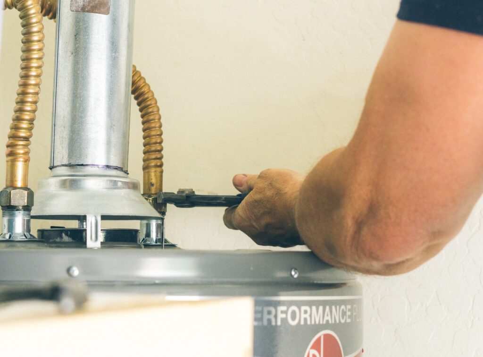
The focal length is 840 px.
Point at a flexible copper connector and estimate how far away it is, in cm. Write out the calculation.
Location: (149, 134)
Opposite edges: (135, 65), (156, 193)
Apparent size = √((156 − 135)² + (193 − 65)²) = 130 px
True size ≈ 19.0 cm
Distance = focal length × true size / apparent size = 840 × 19.0 / 130 = 122.8 cm
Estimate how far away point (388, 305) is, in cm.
129.6
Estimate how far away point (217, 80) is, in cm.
139.3
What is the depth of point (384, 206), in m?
0.826
